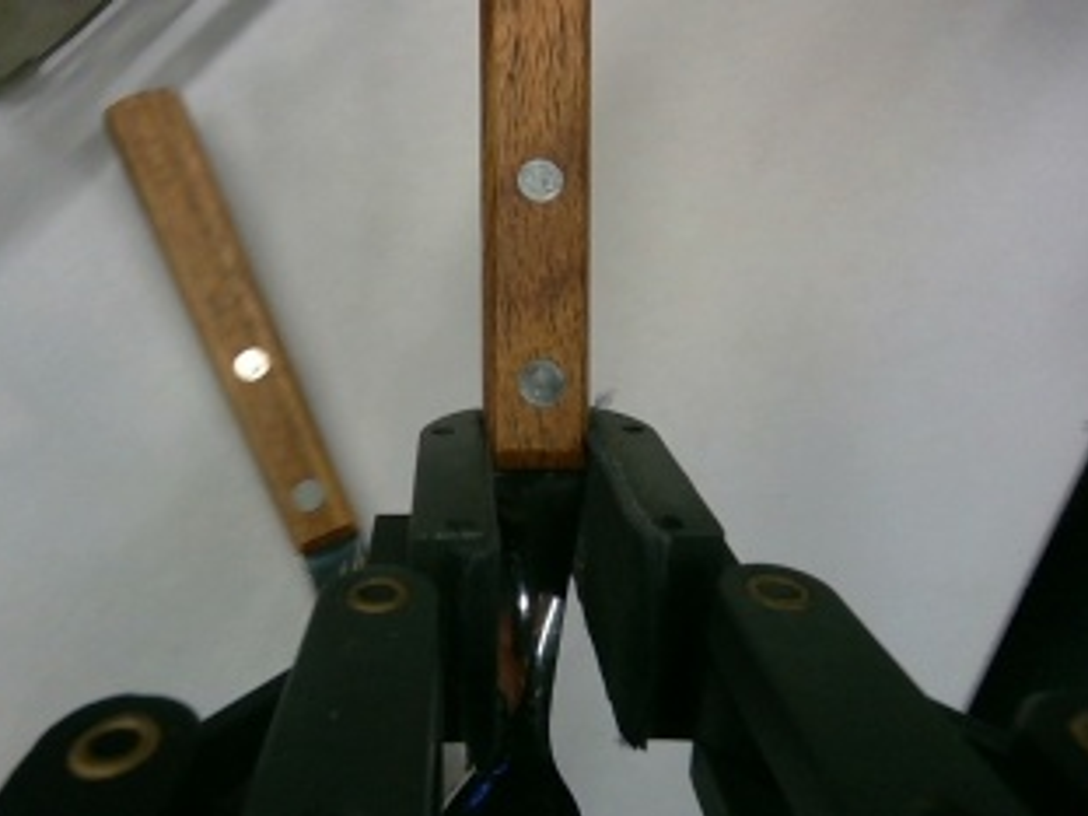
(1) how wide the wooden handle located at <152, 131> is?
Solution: 1.3 cm
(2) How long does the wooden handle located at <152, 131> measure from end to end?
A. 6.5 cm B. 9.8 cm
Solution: B
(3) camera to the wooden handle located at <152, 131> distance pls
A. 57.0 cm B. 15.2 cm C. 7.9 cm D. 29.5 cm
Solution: B
